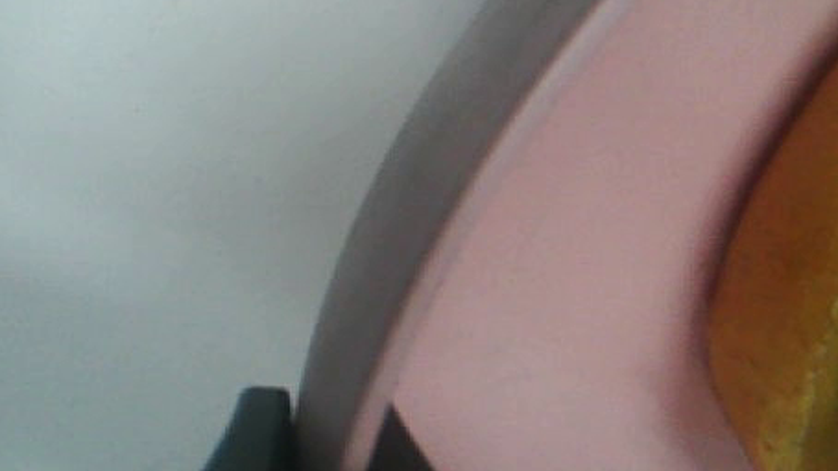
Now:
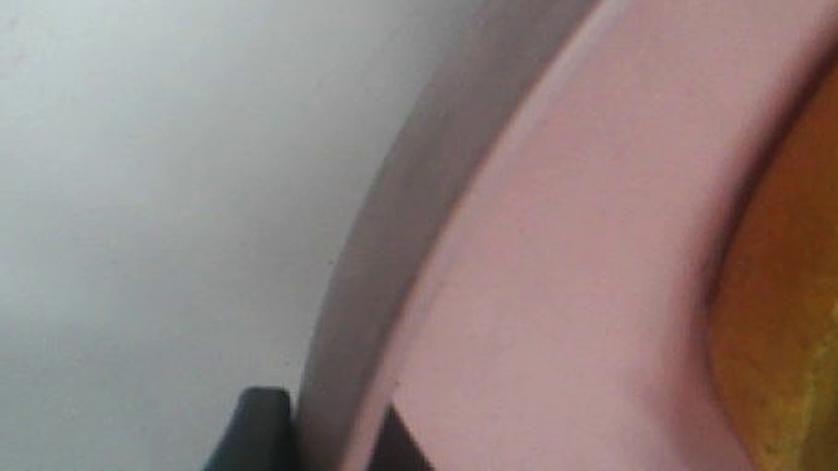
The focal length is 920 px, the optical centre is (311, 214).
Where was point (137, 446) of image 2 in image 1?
[269, 350]
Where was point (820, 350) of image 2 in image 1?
moved
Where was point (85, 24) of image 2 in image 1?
out of view
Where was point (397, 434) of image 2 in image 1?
on the gripper
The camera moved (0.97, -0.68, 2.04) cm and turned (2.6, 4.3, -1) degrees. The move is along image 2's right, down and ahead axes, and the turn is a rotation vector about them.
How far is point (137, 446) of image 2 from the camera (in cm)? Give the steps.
Same point in image 1: (269, 350)
Lens distortion: small
Without the rotation = (269, 350) rotated by (-2.6, -4.3, 1) degrees = (196, 393)
Parallax in x = 196 - 137 = 59 px
Pixels from centre = 196 - 311 = -115 px
Depth = (focal length * move right - pixels from centre * move ahead) / parallax = (920 * 0.97 - (-115) * 2.04) / 59 = (892.4 - (-234.6)) / 59 = 1127 / 59 = 19.1 cm
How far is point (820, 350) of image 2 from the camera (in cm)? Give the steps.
Same point in image 1: it moved, so can't triangulate
Depth ≈ 13.3 cm
